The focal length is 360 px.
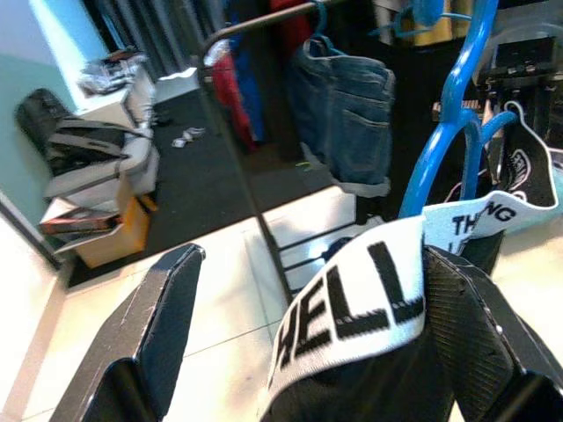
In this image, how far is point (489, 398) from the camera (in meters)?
0.07

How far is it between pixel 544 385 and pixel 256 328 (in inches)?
38.60

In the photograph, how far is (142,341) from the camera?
6.7 cm

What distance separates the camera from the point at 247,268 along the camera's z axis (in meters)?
1.15

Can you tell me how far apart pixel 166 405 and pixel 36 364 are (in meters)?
1.28

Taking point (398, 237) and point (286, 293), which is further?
point (286, 293)

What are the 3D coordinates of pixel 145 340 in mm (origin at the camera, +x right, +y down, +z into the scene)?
(-26, 25, 67)

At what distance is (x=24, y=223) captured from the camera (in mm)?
1115

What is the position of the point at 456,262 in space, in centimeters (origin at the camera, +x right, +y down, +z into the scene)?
(4.3, 1.3, 8.9)

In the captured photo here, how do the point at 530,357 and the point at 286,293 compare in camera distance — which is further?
the point at 286,293

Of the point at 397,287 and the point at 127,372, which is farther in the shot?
the point at 397,287

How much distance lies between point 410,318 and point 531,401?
0.03m

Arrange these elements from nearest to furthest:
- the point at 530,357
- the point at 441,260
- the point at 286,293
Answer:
1. the point at 530,357
2. the point at 441,260
3. the point at 286,293

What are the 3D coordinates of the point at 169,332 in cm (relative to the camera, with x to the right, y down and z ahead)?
(-2.4, 2.6, 7.5)

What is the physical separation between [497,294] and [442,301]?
0.01 m

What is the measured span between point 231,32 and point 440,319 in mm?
649

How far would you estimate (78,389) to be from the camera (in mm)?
64

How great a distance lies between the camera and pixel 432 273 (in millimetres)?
93

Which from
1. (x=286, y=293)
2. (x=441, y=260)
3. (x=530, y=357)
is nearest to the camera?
(x=530, y=357)

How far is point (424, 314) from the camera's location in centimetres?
9.5

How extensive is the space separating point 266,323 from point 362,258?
93.8 cm

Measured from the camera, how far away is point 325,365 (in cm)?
10.5

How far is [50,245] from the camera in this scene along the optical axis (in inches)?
46.07
